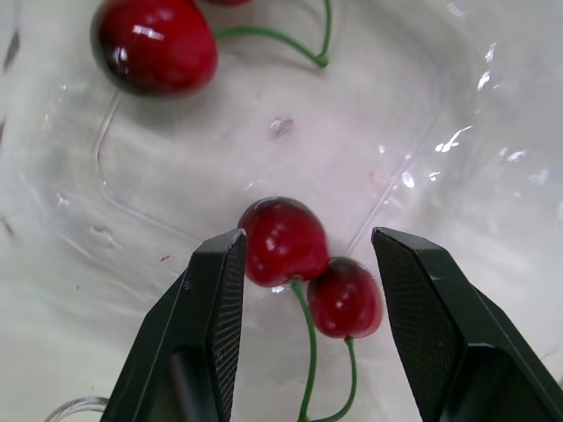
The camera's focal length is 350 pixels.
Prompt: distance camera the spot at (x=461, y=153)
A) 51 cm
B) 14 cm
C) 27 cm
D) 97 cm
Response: B)

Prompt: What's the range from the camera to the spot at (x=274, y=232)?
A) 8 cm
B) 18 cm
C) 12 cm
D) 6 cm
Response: C)

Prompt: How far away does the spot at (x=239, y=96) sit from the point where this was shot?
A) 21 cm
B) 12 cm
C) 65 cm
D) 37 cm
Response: B)

